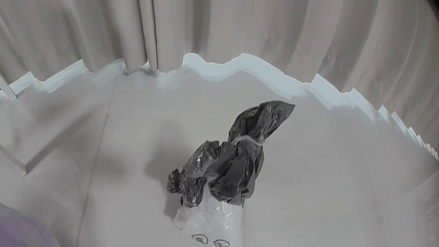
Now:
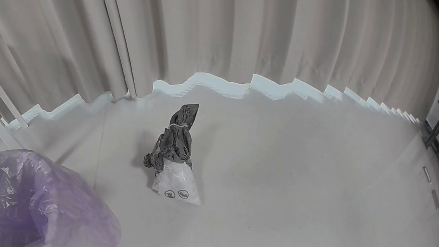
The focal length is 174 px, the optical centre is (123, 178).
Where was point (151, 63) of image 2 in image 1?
[184, 30]
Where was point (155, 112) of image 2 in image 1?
[182, 95]
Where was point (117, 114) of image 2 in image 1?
[130, 92]
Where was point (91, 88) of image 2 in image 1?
[97, 52]
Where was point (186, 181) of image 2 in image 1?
[232, 227]
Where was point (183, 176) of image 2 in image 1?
[228, 220]
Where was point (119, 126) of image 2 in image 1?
[131, 109]
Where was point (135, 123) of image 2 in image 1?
[154, 108]
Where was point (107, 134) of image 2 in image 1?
[114, 120]
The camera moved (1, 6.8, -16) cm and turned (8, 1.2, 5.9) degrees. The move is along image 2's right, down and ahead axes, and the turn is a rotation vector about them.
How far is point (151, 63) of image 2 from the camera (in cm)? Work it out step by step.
Same point in image 1: (184, 30)
Lens distortion: too large to triangulate
Depth ≈ 54.2 cm
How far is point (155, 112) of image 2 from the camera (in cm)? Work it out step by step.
Same point in image 1: (182, 95)
Lens distortion: too large to triangulate
Depth ≈ 57.9 cm
